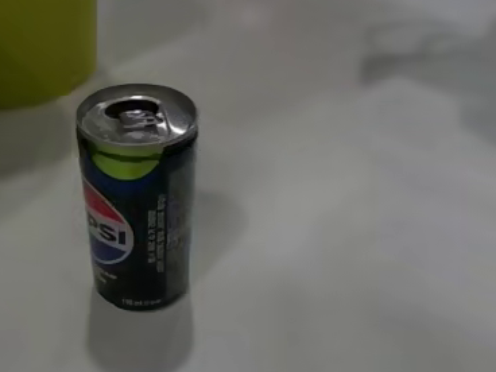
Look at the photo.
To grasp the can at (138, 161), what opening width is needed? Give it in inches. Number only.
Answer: 1.9
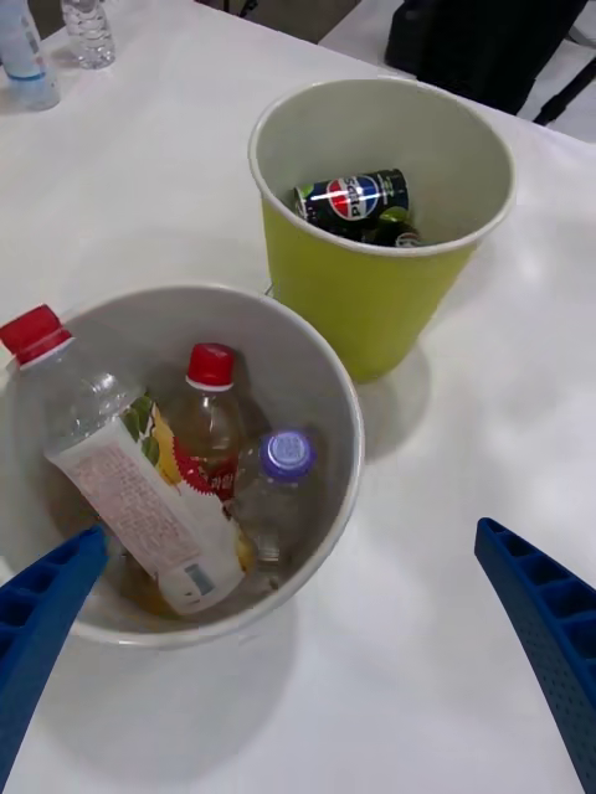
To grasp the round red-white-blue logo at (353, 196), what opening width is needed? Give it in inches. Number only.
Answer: 1.7
